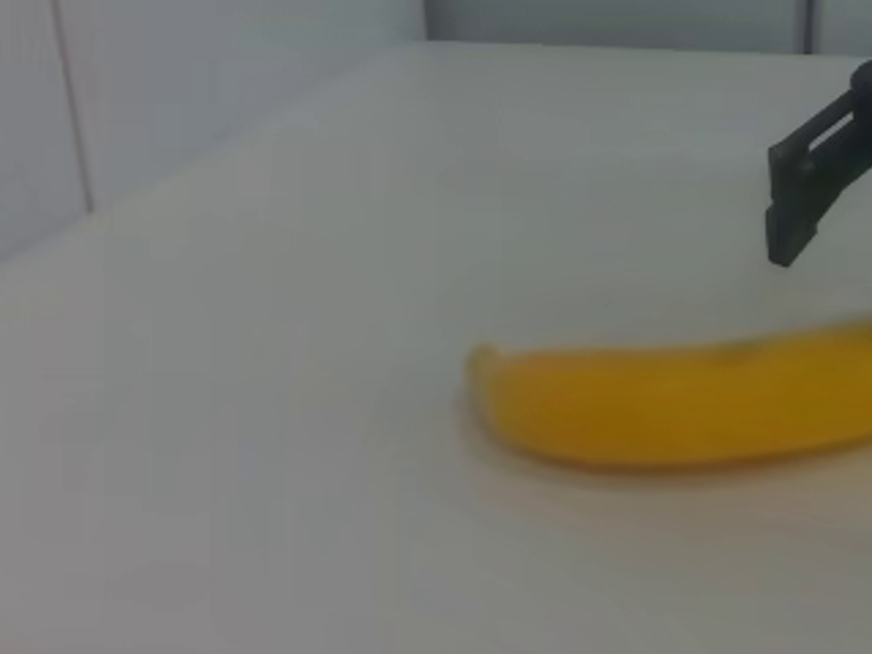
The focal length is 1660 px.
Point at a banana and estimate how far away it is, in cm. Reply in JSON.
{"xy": [739, 396], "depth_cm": 51.0}
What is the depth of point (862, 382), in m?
0.516
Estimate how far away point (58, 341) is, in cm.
65.2
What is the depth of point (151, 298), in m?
0.688
